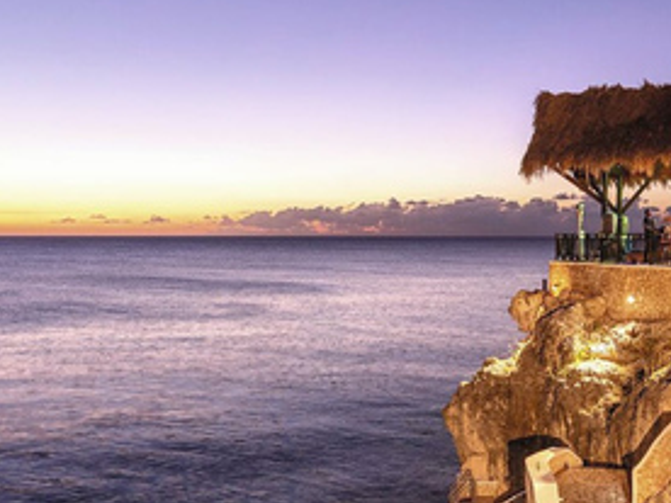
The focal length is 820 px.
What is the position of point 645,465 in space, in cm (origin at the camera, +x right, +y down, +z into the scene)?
(523, 362, 1295)

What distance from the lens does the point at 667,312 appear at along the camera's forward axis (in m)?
21.0

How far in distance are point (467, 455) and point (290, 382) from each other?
20.1 meters

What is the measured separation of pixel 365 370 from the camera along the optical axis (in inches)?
1688

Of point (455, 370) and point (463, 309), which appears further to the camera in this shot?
point (463, 309)

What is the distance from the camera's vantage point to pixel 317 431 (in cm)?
3054

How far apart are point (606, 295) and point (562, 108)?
669cm

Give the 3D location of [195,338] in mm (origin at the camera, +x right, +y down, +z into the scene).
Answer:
(-9009, 6088, 57165)

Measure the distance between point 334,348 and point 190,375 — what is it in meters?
10.9

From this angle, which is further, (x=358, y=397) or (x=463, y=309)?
(x=463, y=309)

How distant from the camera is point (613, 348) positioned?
20354 mm

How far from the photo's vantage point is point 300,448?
2826 cm

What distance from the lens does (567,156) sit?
25.0 metres

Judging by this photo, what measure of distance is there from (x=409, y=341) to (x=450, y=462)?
2762 cm

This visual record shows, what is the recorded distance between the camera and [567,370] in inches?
780

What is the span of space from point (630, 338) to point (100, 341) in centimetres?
4264

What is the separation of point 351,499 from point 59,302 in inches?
2649

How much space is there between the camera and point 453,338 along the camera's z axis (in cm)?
5362

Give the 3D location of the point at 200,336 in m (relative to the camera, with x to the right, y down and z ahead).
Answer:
(-8.87, 6.05, 58.35)

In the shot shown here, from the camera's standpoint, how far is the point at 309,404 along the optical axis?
3507 cm
